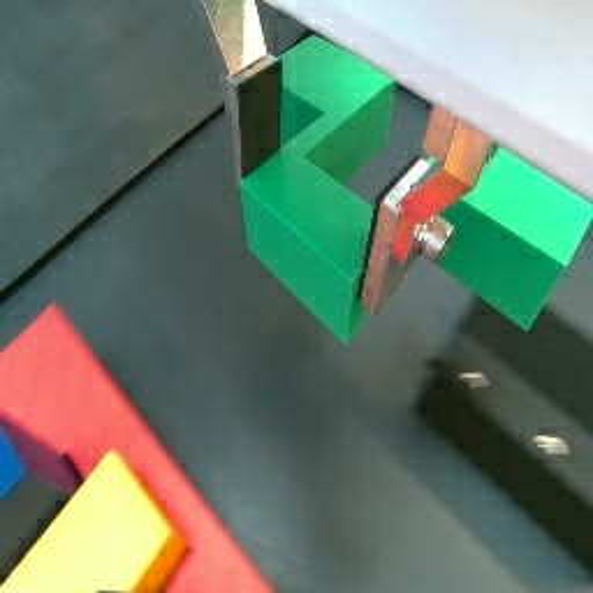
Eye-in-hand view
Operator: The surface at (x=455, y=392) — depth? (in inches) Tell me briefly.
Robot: Approximately 9.5 inches.
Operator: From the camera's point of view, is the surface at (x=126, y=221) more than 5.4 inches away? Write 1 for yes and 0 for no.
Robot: 1
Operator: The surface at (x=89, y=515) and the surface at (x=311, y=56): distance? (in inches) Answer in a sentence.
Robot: It's about 8.8 inches.
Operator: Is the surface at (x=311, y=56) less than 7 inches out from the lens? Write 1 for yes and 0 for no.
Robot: 0
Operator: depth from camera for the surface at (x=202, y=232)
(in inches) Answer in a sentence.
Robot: It's about 12.0 inches away.
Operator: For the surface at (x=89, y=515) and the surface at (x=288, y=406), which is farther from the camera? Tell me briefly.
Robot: Farther: the surface at (x=288, y=406)
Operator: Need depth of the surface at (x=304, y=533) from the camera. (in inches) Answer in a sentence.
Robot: It's 8.2 inches away.
